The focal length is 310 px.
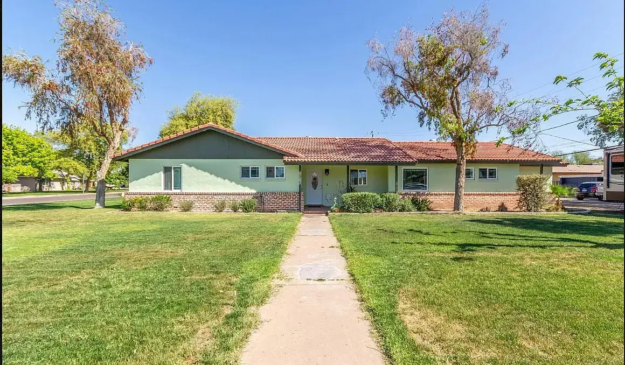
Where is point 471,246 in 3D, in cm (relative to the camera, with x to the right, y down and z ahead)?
(370, 149, 719)

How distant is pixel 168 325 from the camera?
338 centimetres

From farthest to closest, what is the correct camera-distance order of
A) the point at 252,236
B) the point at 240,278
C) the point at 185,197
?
the point at 185,197 → the point at 252,236 → the point at 240,278

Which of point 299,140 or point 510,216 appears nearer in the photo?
point 510,216

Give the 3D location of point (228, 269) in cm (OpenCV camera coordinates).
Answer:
(-146, 152, 539)

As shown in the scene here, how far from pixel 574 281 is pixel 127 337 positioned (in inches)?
237

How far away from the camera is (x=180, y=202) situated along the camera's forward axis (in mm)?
16250

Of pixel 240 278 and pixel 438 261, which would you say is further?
pixel 438 261

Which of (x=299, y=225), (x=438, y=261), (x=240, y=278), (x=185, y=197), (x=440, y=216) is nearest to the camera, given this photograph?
(x=240, y=278)

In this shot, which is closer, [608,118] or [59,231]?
[608,118]

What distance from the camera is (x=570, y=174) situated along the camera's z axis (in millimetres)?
40281

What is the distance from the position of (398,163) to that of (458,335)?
13477 mm

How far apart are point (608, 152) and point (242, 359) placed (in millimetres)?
23923

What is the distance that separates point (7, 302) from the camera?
3975mm

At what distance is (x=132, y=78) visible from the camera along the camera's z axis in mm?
17250

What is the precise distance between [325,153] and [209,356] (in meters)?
15.1

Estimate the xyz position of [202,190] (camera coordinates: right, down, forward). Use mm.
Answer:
(-5899, 447, 16531)

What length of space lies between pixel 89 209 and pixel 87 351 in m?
17.6

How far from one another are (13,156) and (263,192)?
44.6 m

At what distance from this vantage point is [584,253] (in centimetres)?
634

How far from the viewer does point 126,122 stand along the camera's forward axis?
17578mm

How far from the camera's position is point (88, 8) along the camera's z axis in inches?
622

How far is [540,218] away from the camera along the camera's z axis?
495 inches
